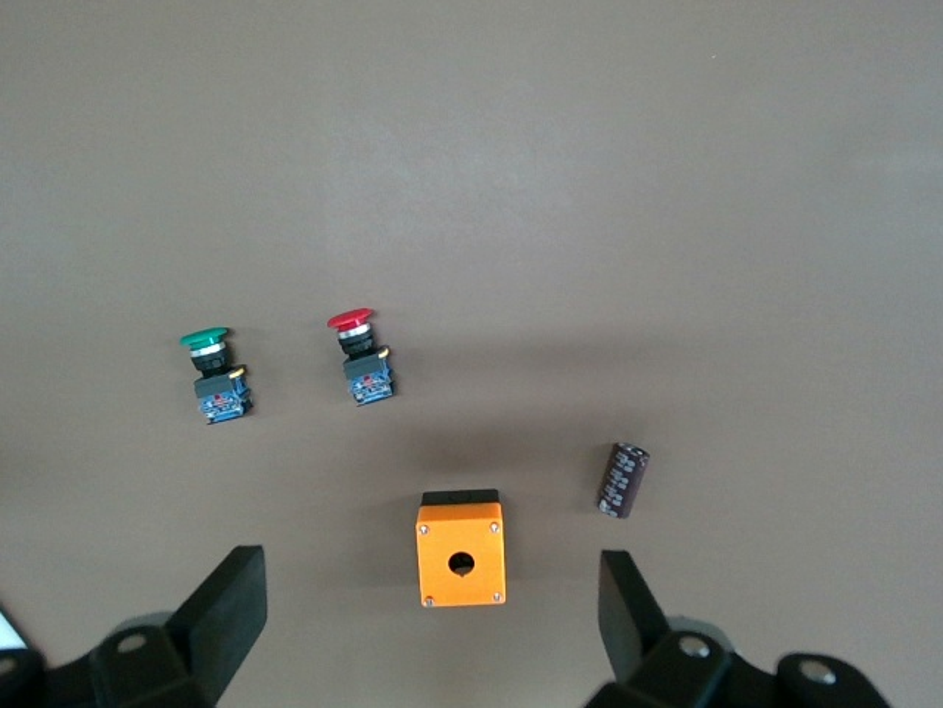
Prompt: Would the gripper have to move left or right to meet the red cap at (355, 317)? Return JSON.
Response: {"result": "left"}

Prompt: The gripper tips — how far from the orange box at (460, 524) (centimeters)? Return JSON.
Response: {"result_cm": 32.0}

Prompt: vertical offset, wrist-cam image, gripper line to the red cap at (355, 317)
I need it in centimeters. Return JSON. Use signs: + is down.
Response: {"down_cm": -5.5}

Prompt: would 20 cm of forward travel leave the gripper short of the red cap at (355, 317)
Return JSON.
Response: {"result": true}

